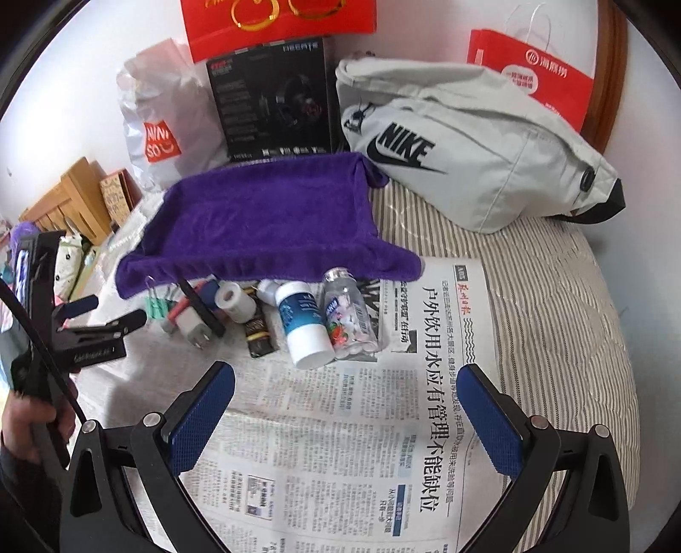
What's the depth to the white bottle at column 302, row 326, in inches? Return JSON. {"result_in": 8.5}
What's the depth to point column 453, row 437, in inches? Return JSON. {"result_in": 7.1}
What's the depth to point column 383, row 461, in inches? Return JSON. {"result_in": 6.8}
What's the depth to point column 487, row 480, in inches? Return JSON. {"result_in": 6.1}
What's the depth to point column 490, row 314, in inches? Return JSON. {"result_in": 9.5}
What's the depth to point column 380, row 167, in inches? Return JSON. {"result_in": 14.6}
